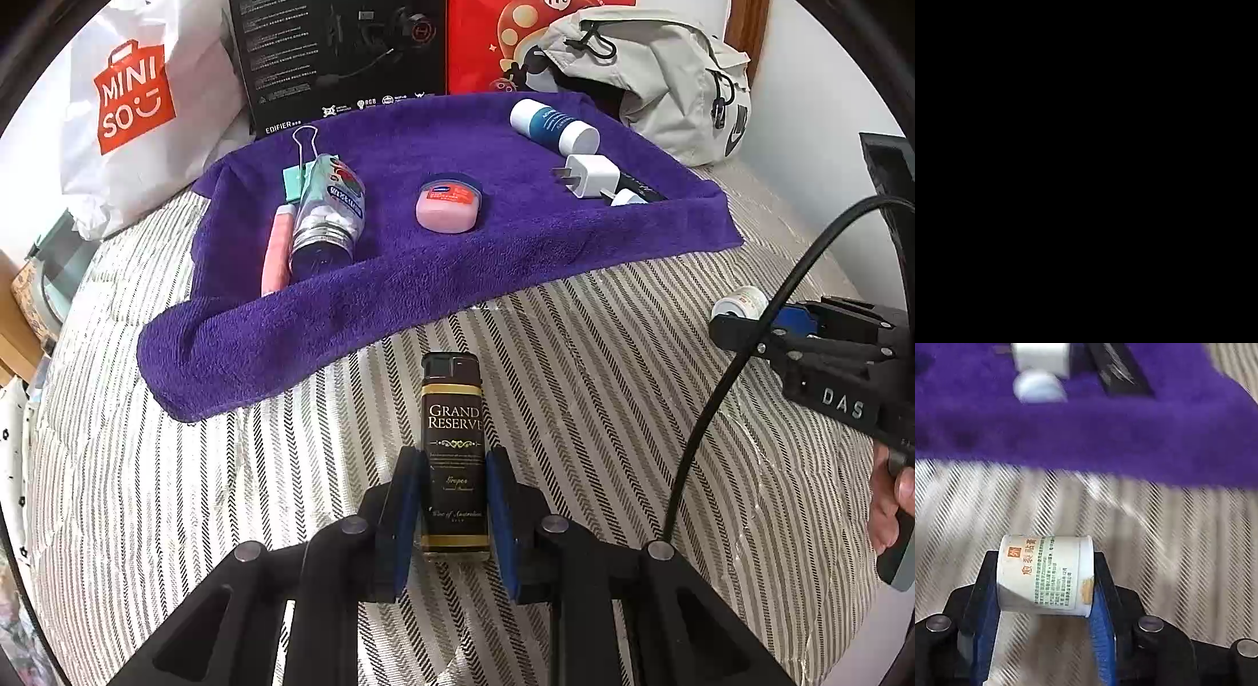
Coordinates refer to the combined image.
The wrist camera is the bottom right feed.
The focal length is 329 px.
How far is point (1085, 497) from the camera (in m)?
0.148
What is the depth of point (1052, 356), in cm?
16.6
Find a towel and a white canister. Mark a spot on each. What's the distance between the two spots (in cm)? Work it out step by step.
Towel: pixel (1092, 446), depth ~ 13.6 cm
White canister: pixel (1047, 576), depth ~ 10.0 cm
Gap in the image plane ~ 4.8 cm
Depth gap = 13.6 - 10.0 = 3.6 cm
Straight-line distance = sqrt(gap in the image plane**2 + depth gap**2) = sqrt(4.8**2 + 3.6**2) = 6.0 cm
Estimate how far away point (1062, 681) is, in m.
0.108
